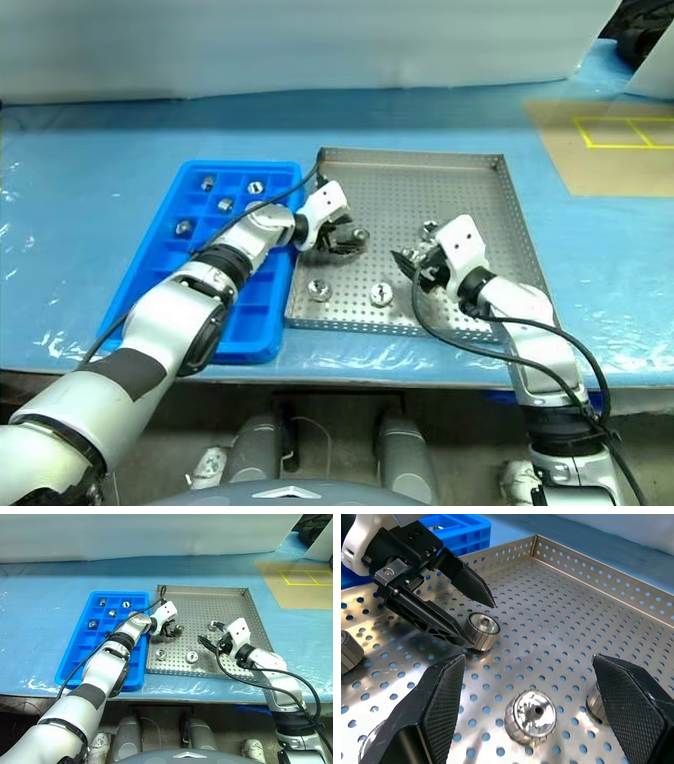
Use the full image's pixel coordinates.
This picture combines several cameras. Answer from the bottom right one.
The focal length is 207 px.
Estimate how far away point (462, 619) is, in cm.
24.1
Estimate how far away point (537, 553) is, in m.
0.381
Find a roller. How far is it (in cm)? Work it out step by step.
Location: (530, 716)
Edges: (507, 732), (552, 704)
Size in pixels = √((552 − 507)² + (732 − 704)²) = 53 px
Real size ≈ 4.1 cm
Depth = focal length × real size / size in pixels = 207 × 4.1 / 53 = 16.0 cm
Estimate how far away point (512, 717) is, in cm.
15.2
